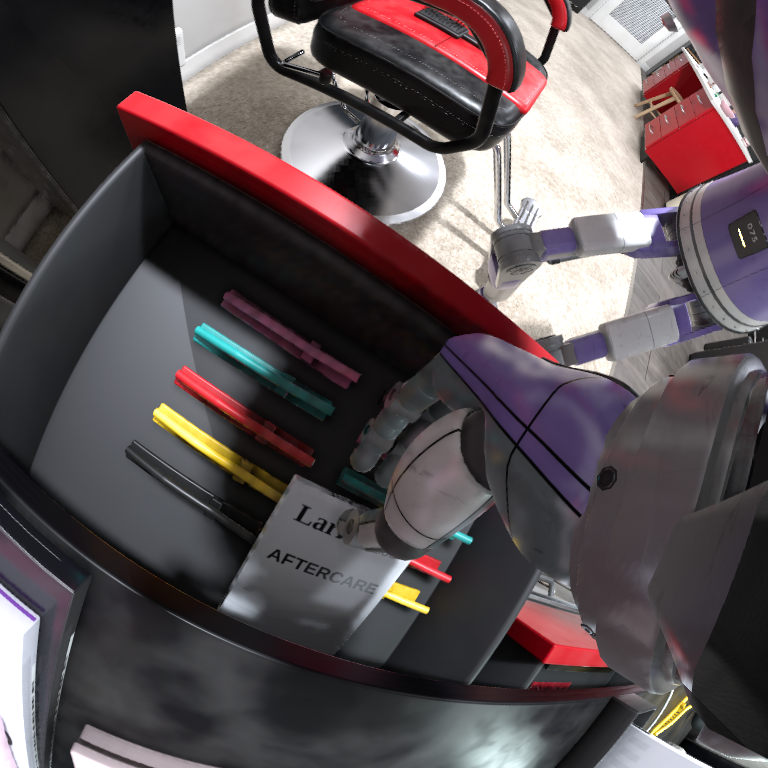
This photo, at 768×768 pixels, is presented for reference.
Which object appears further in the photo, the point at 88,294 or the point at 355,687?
the point at 88,294

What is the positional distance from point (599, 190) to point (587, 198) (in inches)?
6.64

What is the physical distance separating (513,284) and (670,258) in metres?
1.808

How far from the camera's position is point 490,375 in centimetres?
9.4

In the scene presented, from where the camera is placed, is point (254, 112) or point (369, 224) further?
point (254, 112)

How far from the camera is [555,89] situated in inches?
56.13

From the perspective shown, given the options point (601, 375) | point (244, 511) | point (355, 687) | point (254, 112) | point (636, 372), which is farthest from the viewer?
point (636, 372)

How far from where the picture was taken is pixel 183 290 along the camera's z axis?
0.213 metres

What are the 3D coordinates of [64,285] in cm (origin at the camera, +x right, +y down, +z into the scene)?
(-17.7, -5.5, 13.5)

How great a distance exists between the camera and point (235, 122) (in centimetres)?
87.3

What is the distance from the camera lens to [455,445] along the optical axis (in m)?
0.088

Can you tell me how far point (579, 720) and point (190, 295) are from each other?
41.6cm

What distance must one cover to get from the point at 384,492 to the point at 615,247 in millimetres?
598

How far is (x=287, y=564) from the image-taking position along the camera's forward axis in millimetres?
190

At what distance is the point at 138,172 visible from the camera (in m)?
0.140

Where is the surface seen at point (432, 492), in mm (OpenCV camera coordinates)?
(13, 29, 91)

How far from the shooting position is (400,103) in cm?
52.8

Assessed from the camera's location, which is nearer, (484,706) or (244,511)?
(484,706)

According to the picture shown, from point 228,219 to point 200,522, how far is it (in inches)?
7.53

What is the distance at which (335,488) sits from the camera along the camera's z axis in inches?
9.26

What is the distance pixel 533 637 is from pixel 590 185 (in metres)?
1.898

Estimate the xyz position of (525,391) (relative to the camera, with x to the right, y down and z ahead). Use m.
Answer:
(0.032, 0.002, 0.076)

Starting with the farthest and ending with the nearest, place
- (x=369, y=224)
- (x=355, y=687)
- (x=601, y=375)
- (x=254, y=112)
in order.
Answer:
(x=254, y=112)
(x=369, y=224)
(x=355, y=687)
(x=601, y=375)
